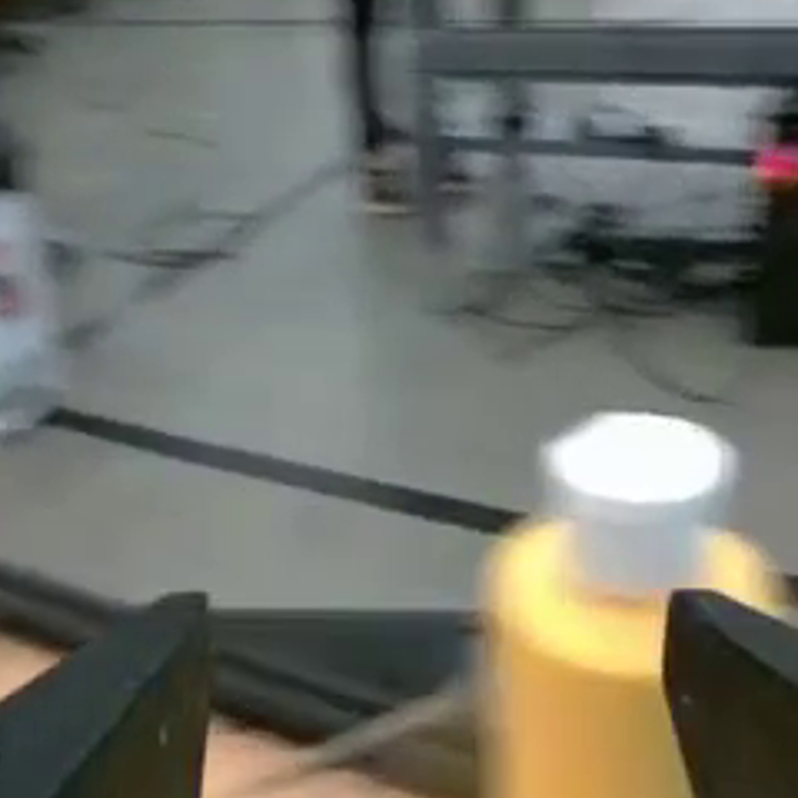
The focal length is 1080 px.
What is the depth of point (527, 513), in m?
1.827
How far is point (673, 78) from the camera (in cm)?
226.4
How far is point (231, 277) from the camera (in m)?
2.852
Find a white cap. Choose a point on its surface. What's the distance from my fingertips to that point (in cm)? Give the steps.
Where the fingertips would meet: pixel (436, 631), depth ≈ 10.9 cm
White cap: pixel (640, 470), depth ≈ 18.3 cm
Forward = object depth − fingertip depth = 18.3 − 10.9 = 7.4 cm
Right of the fingertips ≈ 4.2 cm
Down from the fingertips ≈ -1.5 cm
Distance = √(forward² + right² + down²) = √(7.4² + 4.2² + (-1.5)²) = 8.6 cm
